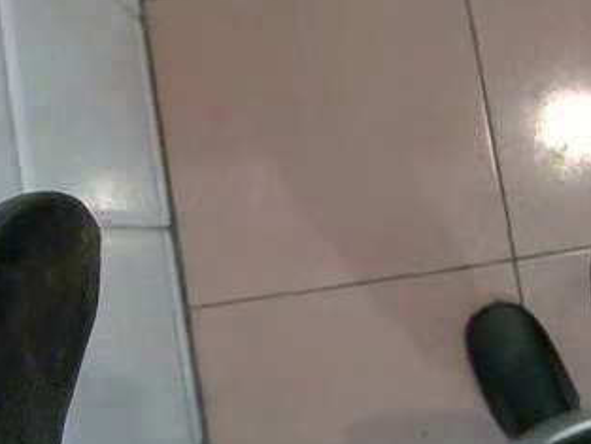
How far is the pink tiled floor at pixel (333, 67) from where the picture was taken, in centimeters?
66.9 cm
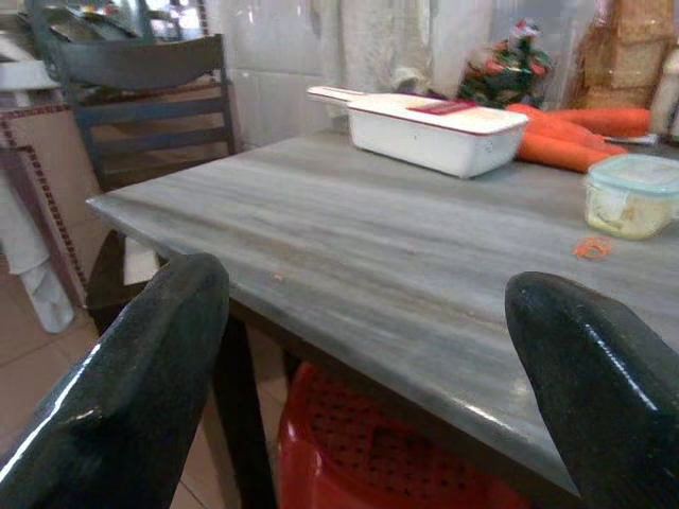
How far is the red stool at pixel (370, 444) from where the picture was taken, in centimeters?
48.8 cm
